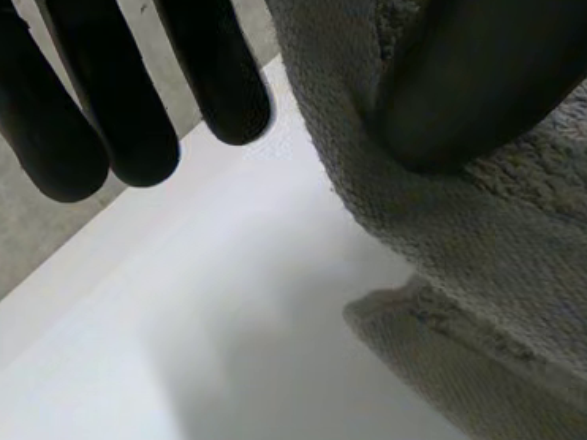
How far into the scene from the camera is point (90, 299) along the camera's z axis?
0.338 metres

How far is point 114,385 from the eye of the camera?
0.242 m

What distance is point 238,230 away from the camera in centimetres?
28.1

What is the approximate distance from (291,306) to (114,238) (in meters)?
0.235

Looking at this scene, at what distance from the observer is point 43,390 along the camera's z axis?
0.284 metres

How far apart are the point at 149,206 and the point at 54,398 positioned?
0.169 meters

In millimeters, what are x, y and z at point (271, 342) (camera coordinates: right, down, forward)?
(-7, 38, 194)

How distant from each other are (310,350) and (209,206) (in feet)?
0.543

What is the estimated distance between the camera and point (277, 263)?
0.232 metres

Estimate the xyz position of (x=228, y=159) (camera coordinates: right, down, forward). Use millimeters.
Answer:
(-40, -38, 378)

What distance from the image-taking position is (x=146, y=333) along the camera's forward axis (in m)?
0.259

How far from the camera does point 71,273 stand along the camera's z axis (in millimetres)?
407

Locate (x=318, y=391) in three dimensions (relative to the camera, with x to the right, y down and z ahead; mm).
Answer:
(6, 44, 164)

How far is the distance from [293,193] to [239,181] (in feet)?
0.217

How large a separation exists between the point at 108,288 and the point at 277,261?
0.142 metres

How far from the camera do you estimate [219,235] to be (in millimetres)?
290

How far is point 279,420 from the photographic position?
0.165 meters
